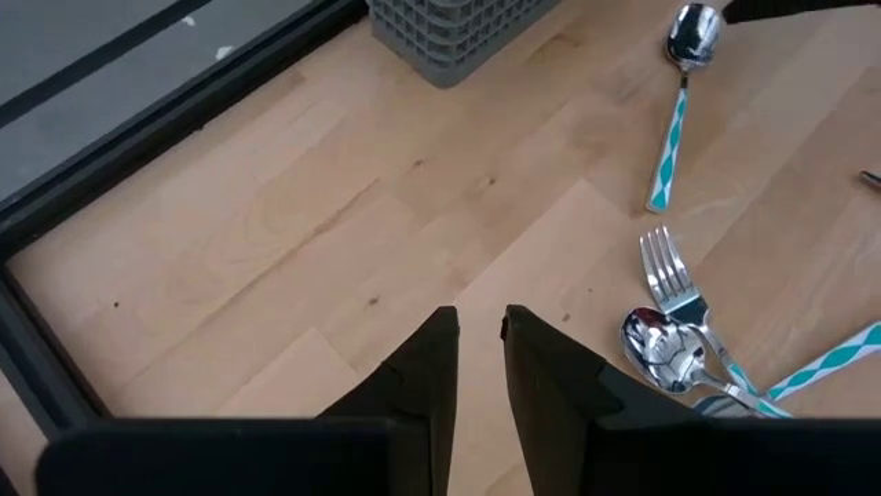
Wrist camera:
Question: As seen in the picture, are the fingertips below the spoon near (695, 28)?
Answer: Yes.

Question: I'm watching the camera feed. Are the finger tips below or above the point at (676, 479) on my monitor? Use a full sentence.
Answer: The finger tips appear above the point at (676, 479) in the photo.

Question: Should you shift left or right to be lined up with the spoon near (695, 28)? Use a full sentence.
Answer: To bring the tool in line with the spoon near (695, 28), nudge it right.

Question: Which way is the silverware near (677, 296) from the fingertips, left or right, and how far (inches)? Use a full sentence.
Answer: To line the gripper up with the silverware near (677, 296), it needs to move 5.2 inches to the right.

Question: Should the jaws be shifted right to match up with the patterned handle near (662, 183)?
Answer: Yes.

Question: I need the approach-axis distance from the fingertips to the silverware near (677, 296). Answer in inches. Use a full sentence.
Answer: Moving straight along its axis, the tool tip reaches the level of the silverware near (677, 296) after 5.9 inches.

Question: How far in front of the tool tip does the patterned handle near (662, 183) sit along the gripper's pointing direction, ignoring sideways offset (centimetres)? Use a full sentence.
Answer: The approach-axis offset between the TCP and the patterned handle near (662, 183) is 20.3 centimetres.

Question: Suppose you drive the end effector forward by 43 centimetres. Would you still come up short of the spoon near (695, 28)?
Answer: No.

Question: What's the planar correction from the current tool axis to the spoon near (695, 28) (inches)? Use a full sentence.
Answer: The in-plane displacement from the gripper axis to the spoon near (695, 28) amounts to 6.9 inches to the right and 4.0 inches up.

